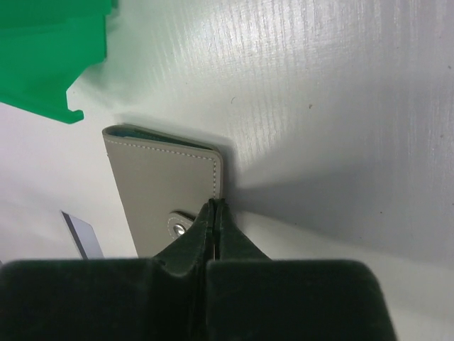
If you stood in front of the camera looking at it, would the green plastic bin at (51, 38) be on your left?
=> no
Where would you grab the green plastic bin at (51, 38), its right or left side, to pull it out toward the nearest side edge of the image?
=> left
